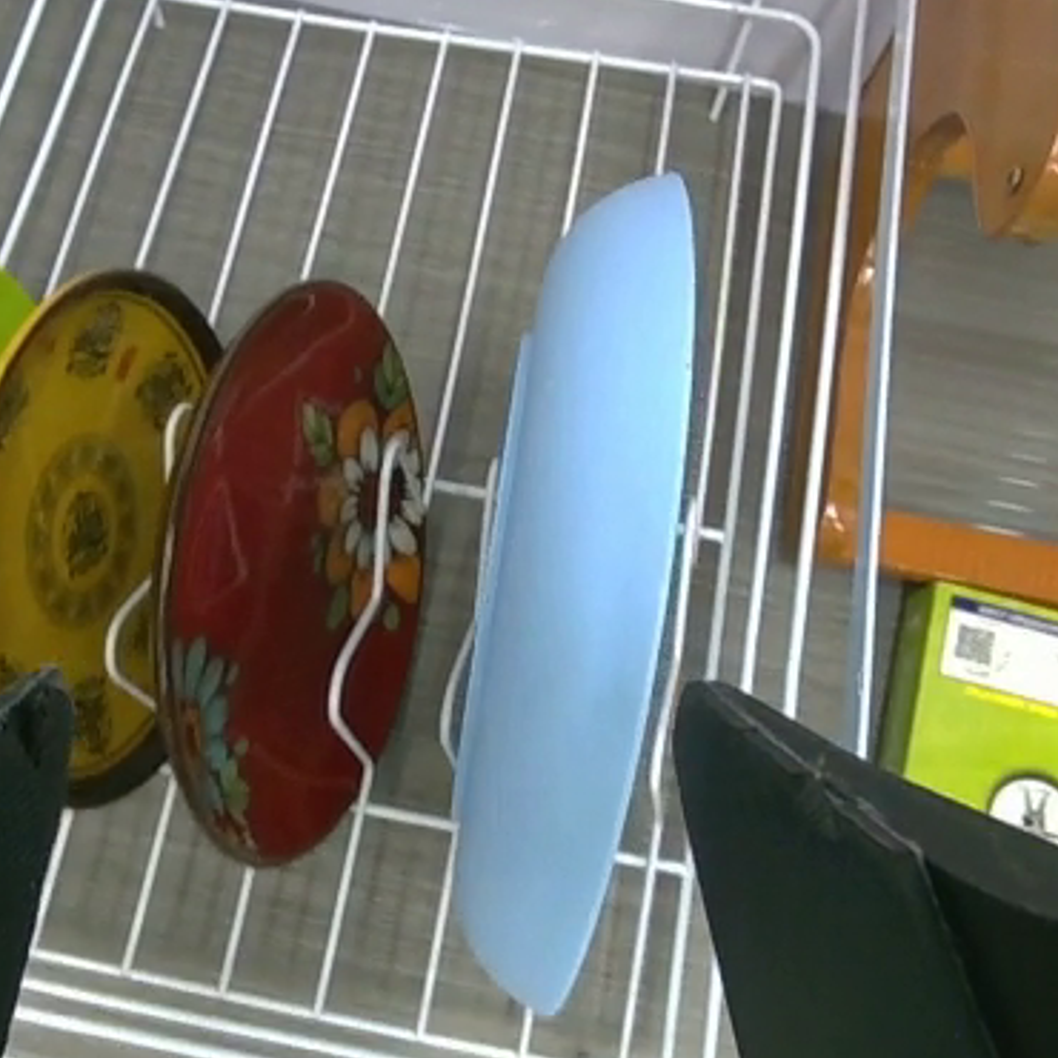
### Compared to the dark red plate near (275, 487), which way vertically is the dish rack near (78, 107) in the image, down or up?
Up

### Tell me which way the dark red plate near (275, 487) should move sideways to be centred in the frame.
Right

### Starting from the dish rack near (78, 107), which way in the image do you go to reach the larger light blue plate near (599, 416): up or down?
Down

### relative to the camera, is the dish rack near (78, 107) farther or closer than the dark red plate near (275, 487)?
Farther

### Does the larger light blue plate near (599, 416) have to move farther from or closer to the camera to get to the dish rack near (78, 107)?
Farther

### quick one: does the dish rack near (78, 107) move right or left to get to the dark red plate near (275, 487)?
Right

